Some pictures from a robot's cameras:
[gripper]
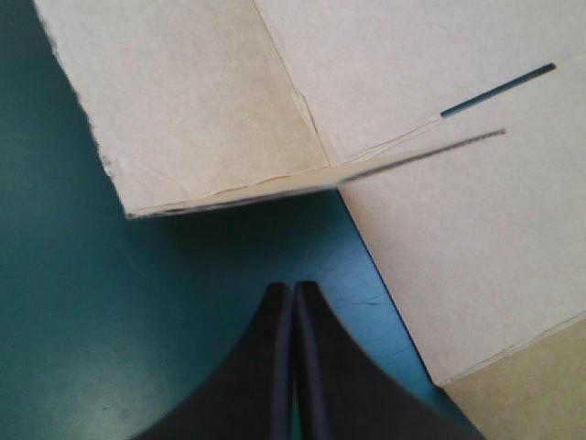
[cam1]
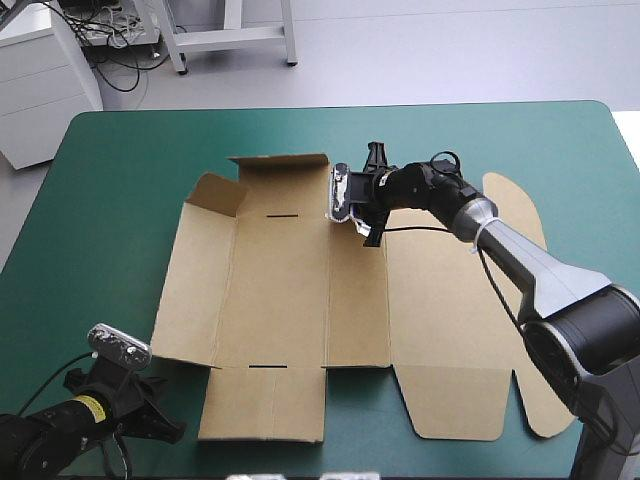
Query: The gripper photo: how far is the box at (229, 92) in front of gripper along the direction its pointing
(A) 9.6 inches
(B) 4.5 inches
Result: (B)
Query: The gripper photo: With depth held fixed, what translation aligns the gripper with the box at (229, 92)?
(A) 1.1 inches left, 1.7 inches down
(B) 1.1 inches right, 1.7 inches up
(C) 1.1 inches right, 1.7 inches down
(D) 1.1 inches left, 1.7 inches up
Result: (D)
